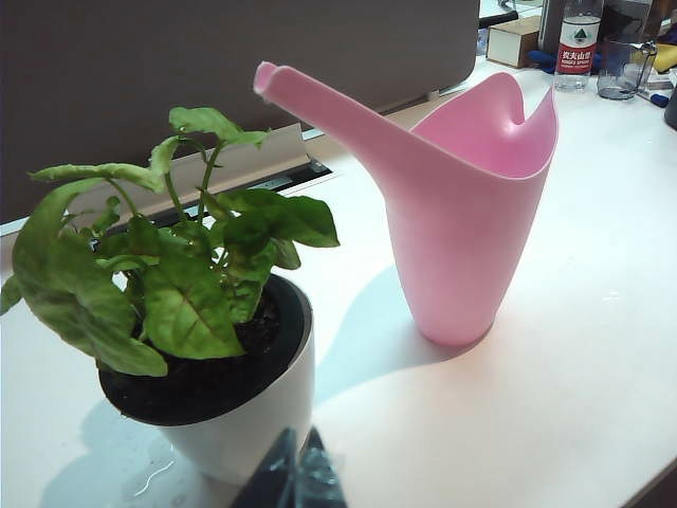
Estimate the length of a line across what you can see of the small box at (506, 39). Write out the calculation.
True span ≈ 11.3 cm
Endpoints: (489, 38), (536, 42)
Span in pixels = √((536 − 489)² + (42 − 38)²) = 47 px
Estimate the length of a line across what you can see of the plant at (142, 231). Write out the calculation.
True span ≈ 12.2 cm
Endpoints: (67, 165), (246, 321)
Span in pixels = √((246 − 67)² + (321 − 165)²) = 237 px
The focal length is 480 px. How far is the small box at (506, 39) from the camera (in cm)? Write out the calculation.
Distance = focal length × true span / span in pixels = 480 × 11.3 / 47 = 115.4 cm
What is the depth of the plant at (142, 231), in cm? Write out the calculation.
Distance = focal length × true span / span in pixels = 480 × 12.2 / 237 = 24.7 cm
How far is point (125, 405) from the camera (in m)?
0.281
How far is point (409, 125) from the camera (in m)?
0.893
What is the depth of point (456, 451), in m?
0.375
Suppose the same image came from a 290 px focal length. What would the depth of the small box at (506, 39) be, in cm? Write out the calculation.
Distance = focal length × true span / span in pixels = 290 × 11.3 / 47 = 69.7 cm
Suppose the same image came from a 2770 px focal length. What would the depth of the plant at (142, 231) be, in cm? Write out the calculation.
Distance = focal length × true span / span in pixels = 2770 × 12.2 / 237 = 142.6 cm
